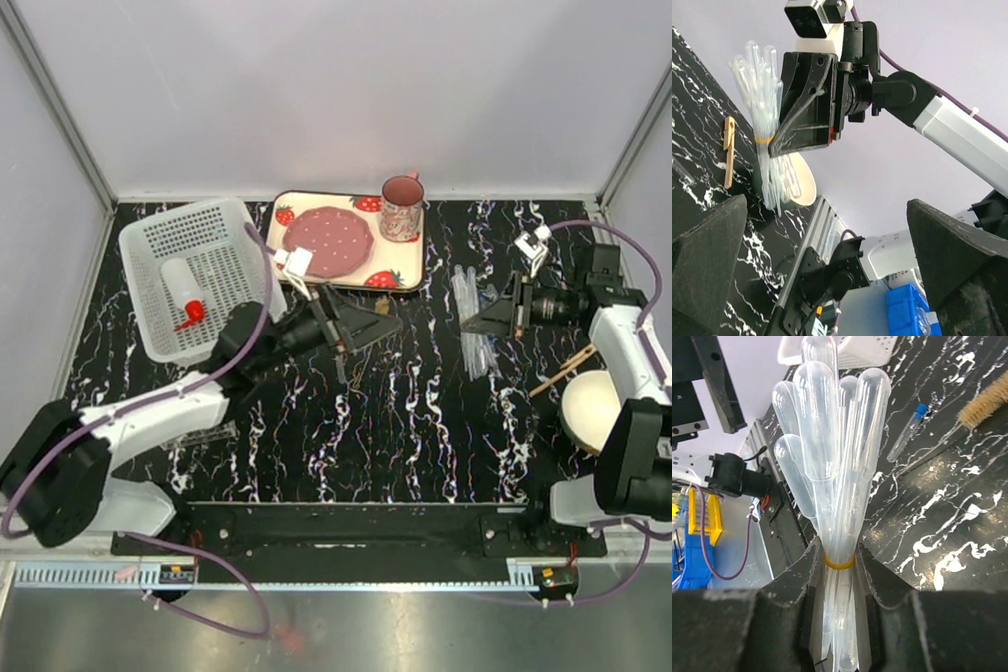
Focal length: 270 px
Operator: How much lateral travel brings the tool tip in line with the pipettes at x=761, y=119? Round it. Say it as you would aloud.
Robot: Six centimetres to the left
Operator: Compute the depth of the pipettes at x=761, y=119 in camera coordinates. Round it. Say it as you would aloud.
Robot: Twenty-four centimetres
